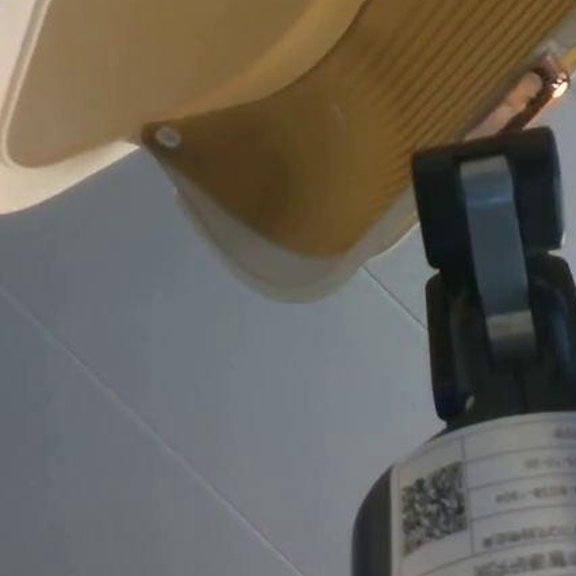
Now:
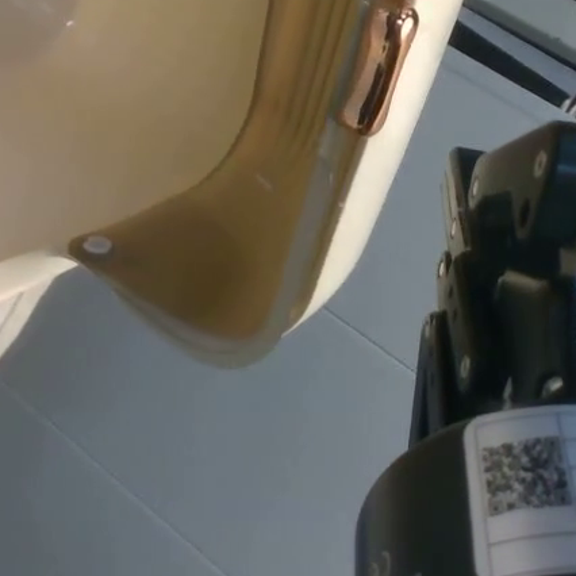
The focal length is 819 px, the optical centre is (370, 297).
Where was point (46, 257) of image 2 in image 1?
[120, 143]
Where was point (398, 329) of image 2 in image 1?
hidden
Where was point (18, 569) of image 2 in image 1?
out of view
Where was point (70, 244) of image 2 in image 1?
[143, 131]
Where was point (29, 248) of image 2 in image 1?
[107, 134]
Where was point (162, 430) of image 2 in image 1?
[41, 229]
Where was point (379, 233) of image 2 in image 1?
hidden
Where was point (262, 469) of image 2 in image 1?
[145, 283]
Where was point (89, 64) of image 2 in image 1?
out of view
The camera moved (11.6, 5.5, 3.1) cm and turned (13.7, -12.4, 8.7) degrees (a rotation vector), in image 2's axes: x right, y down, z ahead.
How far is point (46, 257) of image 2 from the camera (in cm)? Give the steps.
Same point in image 1: (120, 143)
Lens distortion: small
With the camera's turn undone = (120, 143) rotated by (-13.7, 12.4, -8.7) degrees = (302, 367)
Shift in x = 302 - 46 = 256 px
Pixels from centre = 302 - 370 = -68 px
Depth = (focal length * move right - pixels from centre * move ahead) / shift = (819 * 11.6 - (-68) * 3.1) / 256 = (9500.4 - (-210.8)) / 256 = 9711.2 / 256 = 37.9 cm
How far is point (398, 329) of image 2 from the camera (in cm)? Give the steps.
Same point in image 1: hidden, so can't triangulate
Depth ≈ 120.7 cm
